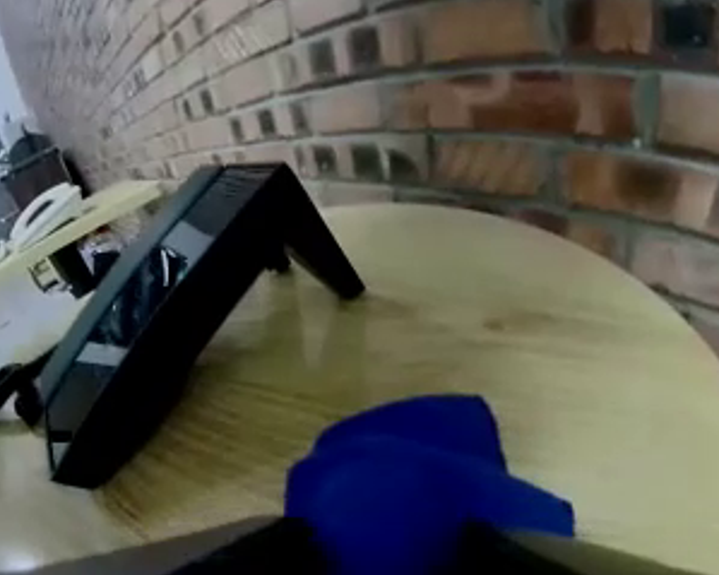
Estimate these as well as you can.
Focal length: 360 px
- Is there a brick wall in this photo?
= Yes, behind the table.
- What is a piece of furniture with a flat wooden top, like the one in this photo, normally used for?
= It is normally used for holding things up at a convenient height while people work, eat or sit around it.
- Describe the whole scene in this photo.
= A blue, cloth-like item lies on a light wooden tabletop with a curved edge, and a black framed object with a glossy face stands tilted nearby. A brick wall runs behind the table. On the left, the background holds another pale surface with a white item on it and some clutter.
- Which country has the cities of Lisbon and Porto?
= Portugal
- Guess how far the spot at pixel column 679, row 282 is from the lens. (Unit: inches) Number only.
= 9.6
- Does the cloth at column 405, row 561 or the point at column 176, row 309 sit farther from the camera?
= point at column 176, row 309
- nearer the camera? the spot at pixel column 371, row 552 or the spot at pixel column 364, row 109
= spot at pixel column 371, row 552
- Along the viewing direction, how far away is the spot at pixel column 323, row 364 in inches? Number only.
= 8.0
